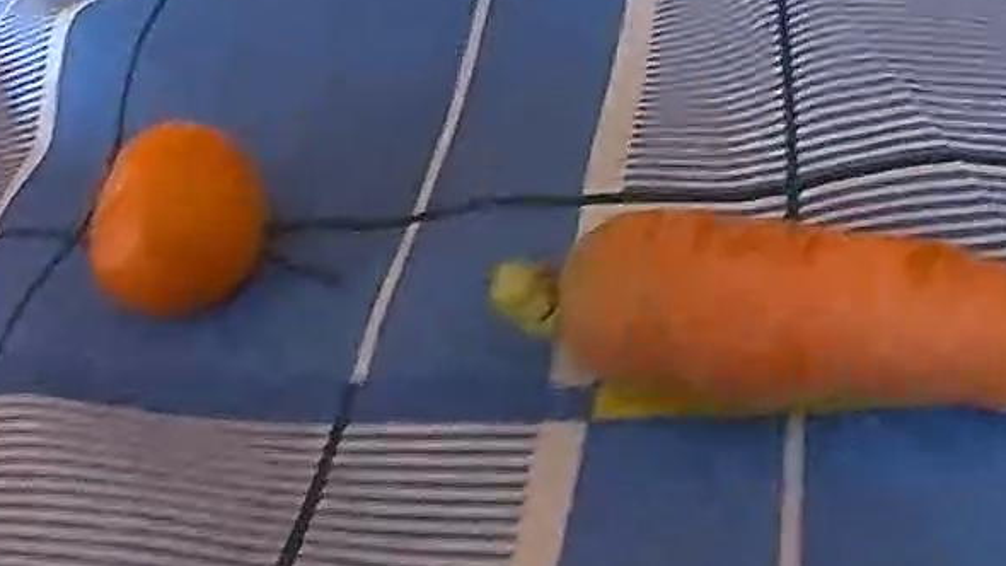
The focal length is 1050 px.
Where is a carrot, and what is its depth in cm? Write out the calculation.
Pixel: (711, 309)
Edge pixels: (835, 407), (855, 233)
Size in the image = sqrt((855 - 835)**2 + (407 - 233)**2) = 175 px
Real size ~ 2.6 cm
Distance from the camera = focal length * real size / size in the image = 1050 * 2.6 / 175 = 15.6 cm
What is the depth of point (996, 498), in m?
0.147
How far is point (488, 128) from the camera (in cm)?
22.2
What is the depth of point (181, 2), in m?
0.258
